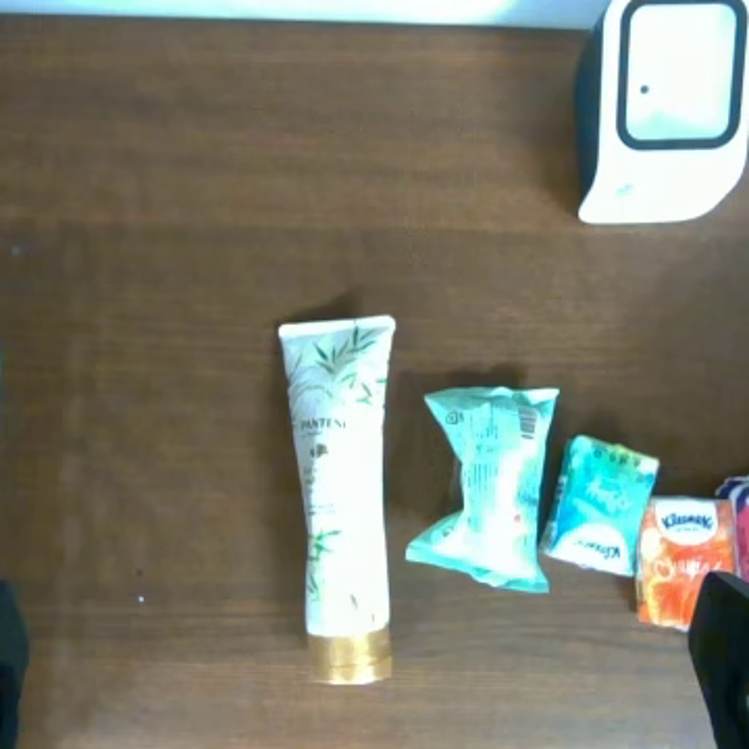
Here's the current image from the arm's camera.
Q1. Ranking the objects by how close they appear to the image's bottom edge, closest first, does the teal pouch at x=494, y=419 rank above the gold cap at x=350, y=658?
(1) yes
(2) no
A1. (2) no

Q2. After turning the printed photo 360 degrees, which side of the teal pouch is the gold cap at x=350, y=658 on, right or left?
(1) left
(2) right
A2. (1) left

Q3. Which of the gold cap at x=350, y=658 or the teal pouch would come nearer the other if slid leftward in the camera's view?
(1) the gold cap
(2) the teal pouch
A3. (2) the teal pouch

